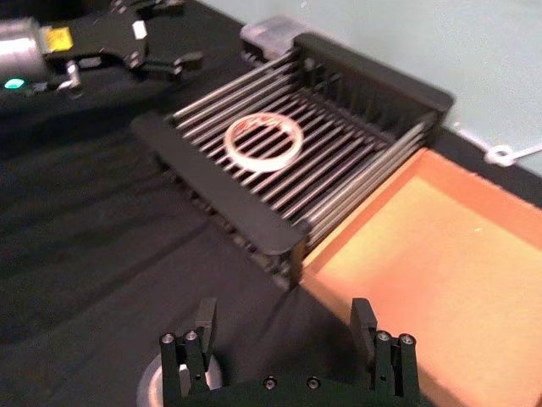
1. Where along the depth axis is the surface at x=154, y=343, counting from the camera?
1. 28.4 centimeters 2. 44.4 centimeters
1
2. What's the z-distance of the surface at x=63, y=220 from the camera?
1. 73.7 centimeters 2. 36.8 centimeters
2
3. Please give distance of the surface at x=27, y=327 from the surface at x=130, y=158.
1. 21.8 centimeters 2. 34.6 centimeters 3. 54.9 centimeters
1
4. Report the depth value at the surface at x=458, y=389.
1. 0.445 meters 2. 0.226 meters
2
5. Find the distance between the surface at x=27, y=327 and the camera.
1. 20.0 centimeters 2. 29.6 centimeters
2
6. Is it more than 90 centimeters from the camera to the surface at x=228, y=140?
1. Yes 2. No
2
